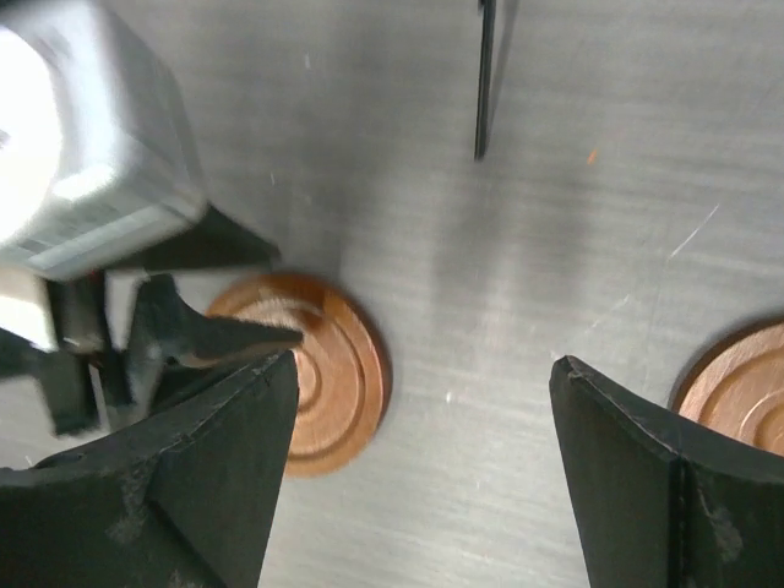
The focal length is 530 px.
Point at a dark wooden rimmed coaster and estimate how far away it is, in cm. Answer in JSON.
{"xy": [293, 300], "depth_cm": 27.0}
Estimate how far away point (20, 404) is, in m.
0.338
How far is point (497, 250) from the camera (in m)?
0.248
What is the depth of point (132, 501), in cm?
6.9
